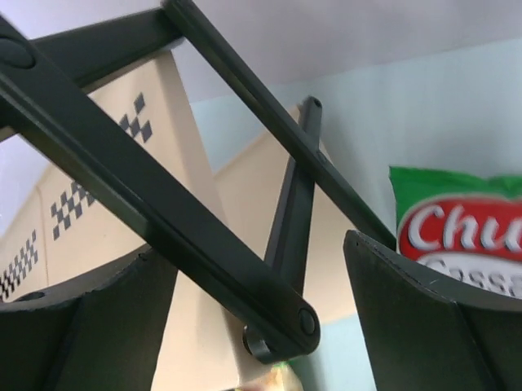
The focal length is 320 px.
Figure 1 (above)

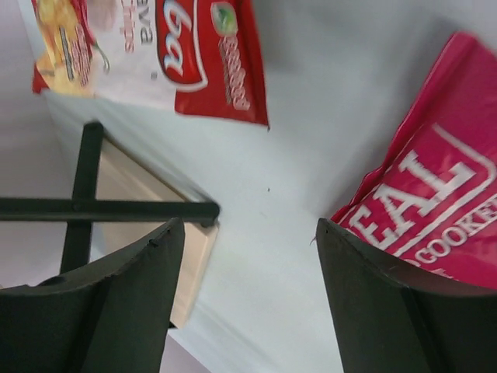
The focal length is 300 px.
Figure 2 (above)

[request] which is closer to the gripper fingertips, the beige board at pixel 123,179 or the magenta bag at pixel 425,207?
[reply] the magenta bag
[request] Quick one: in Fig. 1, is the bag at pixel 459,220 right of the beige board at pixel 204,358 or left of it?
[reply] right
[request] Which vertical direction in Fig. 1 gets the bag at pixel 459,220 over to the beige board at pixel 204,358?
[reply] down
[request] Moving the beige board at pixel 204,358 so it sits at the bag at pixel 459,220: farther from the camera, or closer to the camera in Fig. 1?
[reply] farther
